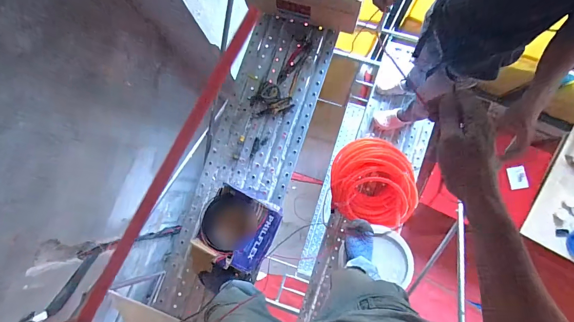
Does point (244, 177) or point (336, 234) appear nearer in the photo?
point (244, 177)

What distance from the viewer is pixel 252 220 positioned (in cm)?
122.6

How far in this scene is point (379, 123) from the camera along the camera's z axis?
1.825 m

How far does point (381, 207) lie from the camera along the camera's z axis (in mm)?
1557

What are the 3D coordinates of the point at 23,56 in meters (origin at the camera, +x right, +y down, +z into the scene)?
(-1.287, -0.510, 1.534)

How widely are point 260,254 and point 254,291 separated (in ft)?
0.655

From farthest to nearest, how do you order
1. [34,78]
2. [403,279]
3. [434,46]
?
[34,78]
[403,279]
[434,46]

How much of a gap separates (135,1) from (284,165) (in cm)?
160.7

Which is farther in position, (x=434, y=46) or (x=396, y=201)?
(x=396, y=201)

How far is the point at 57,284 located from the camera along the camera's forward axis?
2049 millimetres

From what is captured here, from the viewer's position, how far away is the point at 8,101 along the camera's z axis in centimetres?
152.2

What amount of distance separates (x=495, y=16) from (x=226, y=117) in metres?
1.055

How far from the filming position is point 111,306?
1.302 m

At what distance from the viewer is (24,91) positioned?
1.607 metres

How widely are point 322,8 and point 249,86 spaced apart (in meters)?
0.471

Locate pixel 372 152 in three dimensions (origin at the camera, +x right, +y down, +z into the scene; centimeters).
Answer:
(44.1, -4.3, 161.3)

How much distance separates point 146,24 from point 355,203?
188.2 centimetres

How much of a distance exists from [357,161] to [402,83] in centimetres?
55.1

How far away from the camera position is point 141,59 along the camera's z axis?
225.9cm

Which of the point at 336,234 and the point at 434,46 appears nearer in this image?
the point at 434,46

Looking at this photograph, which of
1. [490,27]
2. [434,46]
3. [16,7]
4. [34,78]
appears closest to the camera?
[490,27]

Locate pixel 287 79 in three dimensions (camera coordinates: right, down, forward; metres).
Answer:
(0.004, -0.381, 1.471)

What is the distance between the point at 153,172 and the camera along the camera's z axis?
268.3cm
